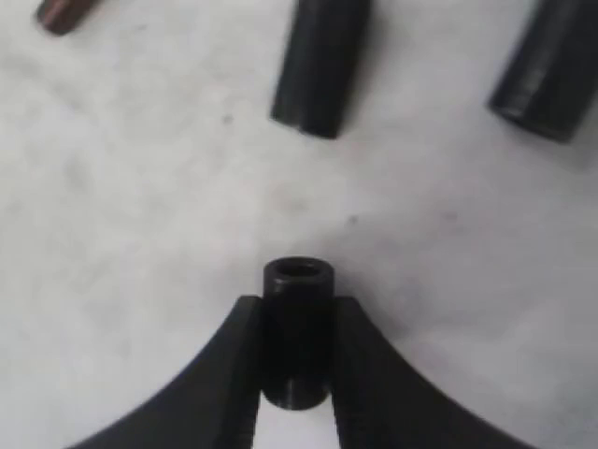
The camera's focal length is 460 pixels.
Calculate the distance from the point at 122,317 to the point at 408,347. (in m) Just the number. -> 0.090
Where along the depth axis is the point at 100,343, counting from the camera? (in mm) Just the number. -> 153
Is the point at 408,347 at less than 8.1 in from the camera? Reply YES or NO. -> YES
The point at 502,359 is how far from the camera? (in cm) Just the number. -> 11.2
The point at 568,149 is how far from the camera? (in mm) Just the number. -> 100
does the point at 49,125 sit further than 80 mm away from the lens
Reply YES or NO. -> YES
